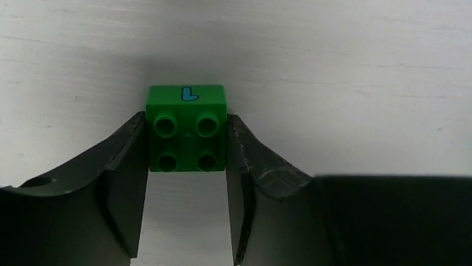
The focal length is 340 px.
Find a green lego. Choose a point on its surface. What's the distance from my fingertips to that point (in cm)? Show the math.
Where the fingertips would meet: at (188, 121), depth ≈ 14.9 cm
Green lego: at (186, 116), depth ≈ 13.0 cm
Forward = object depth − fingertip depth = 13.0 − 14.9 = -1.9 cm
Right of the fingertips ≈ 0.0 cm
Down from the fingertips ≈ -0.4 cm
Distance = √(forward² + right² + down²) = √((-1.9)² + 0.0² + (-0.4)²) = 1.9 cm
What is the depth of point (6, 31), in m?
0.135
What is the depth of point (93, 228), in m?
0.070
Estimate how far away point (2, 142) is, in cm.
15.3
